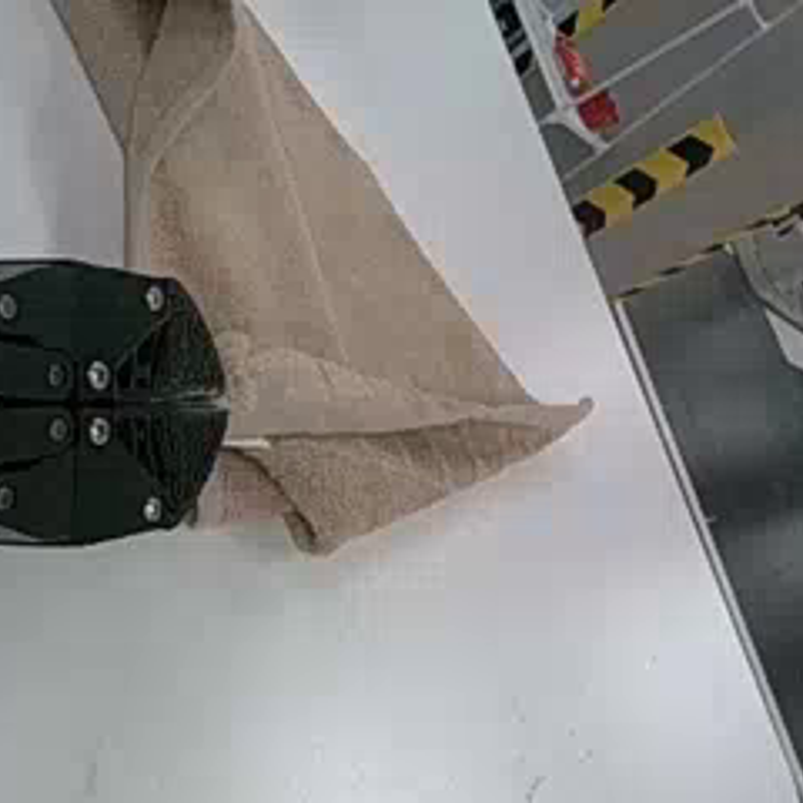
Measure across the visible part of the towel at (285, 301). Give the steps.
Real span ≈ 25.9 cm
Endpoints: (84, 67), (451, 493)
Span in the image = √((451 − 84)² + (493 − 67)²) = 562 px
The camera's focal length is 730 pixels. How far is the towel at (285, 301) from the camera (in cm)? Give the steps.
Distance = focal length × real span ÷ span in the image = 730 × 25.9 ÷ 562 = 33.6 cm
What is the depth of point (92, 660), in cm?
22.3
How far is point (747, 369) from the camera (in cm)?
504.5
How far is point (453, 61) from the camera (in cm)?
62.0
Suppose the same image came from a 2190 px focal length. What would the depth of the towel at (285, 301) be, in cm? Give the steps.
Distance = focal length × real span ÷ span in the image = 2190 × 25.9 ÷ 562 = 100.9 cm
